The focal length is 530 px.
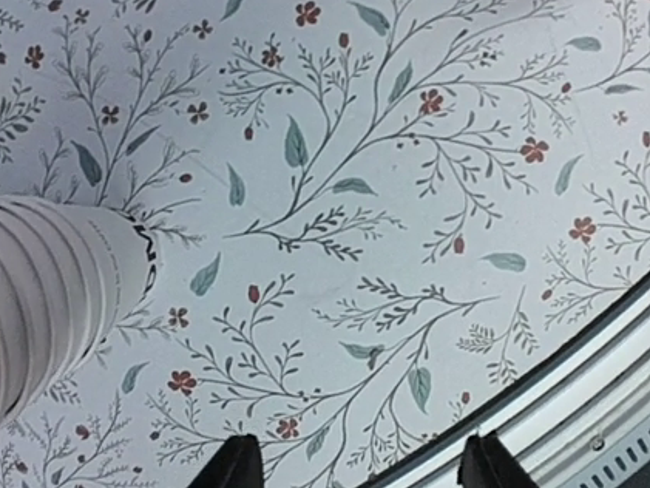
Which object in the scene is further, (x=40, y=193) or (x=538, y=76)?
(x=40, y=193)

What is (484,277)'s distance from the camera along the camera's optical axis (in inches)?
12.82

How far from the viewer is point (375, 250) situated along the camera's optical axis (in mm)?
326

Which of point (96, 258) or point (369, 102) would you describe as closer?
point (96, 258)

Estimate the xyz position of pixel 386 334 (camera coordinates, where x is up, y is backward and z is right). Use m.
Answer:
(-0.058, -0.333, 0.039)

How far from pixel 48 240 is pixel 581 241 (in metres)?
0.31

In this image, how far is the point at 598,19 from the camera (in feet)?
0.98

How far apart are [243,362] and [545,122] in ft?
0.82

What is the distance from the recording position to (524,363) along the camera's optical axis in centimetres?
33.2

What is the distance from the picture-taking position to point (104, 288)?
22.8cm

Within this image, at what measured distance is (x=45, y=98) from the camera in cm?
32.3

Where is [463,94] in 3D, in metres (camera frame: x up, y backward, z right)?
(0.093, -0.311, 0.087)

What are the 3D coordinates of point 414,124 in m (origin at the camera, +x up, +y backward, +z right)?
(0.074, -0.315, 0.055)

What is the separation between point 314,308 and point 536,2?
248mm

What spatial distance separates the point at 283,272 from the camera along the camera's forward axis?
0.33 m

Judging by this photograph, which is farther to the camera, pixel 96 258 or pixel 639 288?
pixel 639 288

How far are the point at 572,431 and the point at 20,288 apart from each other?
1.157 feet

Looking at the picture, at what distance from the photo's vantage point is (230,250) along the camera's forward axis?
13.01 inches

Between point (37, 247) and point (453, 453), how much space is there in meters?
0.29

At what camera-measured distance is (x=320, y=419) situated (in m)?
0.34

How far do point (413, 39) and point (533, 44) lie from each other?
80 mm
